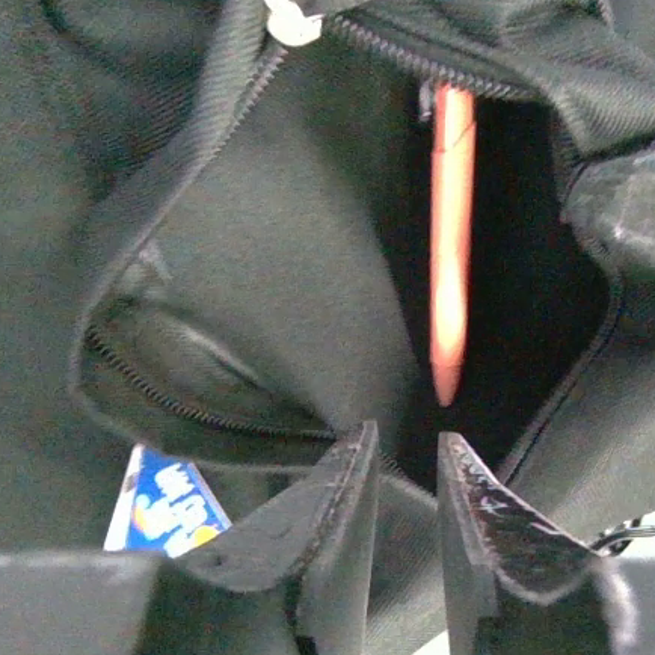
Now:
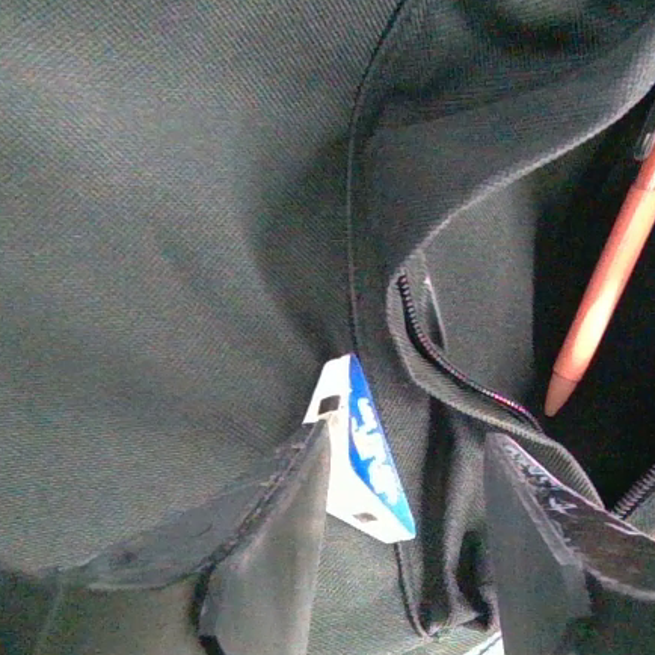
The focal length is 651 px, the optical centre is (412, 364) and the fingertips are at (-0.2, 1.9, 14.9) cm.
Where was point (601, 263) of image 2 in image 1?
[433, 239]
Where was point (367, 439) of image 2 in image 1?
[170, 509]
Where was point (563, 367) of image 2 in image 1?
[436, 355]
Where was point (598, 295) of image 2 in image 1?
[439, 274]
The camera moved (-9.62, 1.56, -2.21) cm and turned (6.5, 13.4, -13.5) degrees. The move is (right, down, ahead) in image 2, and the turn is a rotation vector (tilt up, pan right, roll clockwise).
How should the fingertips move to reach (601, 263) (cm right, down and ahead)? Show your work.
Same point in image 1: (433, 239)
Lens distortion: small
With the camera's turn undone = (433, 239) rotated by (-6.5, -13.4, 13.5) degrees = (301, 303)
Parallax in x = 301 − 601 = -300 px
Pixels from centre = 301 − 412 = -111 px
Depth = (focal length × move right − pixels from centre × move ahead) / parallax = (651 × (-9.62) − (-111) × (-2.21)) / (-300) = (-6262.62 − 245.31) / (-300) = -6507.93 / (-300) = 21.7 cm
Right of the camera = (x − centre x) × depth / focal length = (601 − 412) × 21.7 / 651 = 6.3 cm
Down from the camera = (y − centre y) × depth / focal length = (263 − 364) × 21.7 / 651 = -3.4 cm
From the fingertips = (right, down, depth) − fingertips = (6.3, -3.4, 21.7) − (-0.2, 1.9, 14.9) = (6.5, -5.3, 6.8) cm
Between the fingers? no
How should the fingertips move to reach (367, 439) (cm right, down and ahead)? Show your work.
Same point in image 1: (170, 509)
Lens distortion: small
With the camera's turn undone = (170, 509) rotated by (-6.5, -13.4, 13.5) degrees = (-77, 523)
Parallax in x = -77 − 367 = -444 px
Pixels from centre = -77 − 412 = -489 px
Depth = (focal length × move right − pixels from centre × move ahead) / parallax = (651 × (-9.62) − (-489) × (-2.21)) / (-444) = (-6262.62 − 1080.69) / (-444) = -7343.31 / (-444) = 16.5 cm
Right of the camera = (x − centre x) × depth / focal length = (367 − 412) × 16.5 / 651 = -1.1 cm
Down from the camera = (y − centre y) × depth / focal length = (439 − 364) × 16.5 / 651 = 1.9 cm
From the fingertips = (right, down, depth) − fingertips = (-1.1, 1.9, 16.5) − (-0.2, 1.9, 14.9) = (-0.9, 0.0, 1.6) cm
Between the fingers? maybe
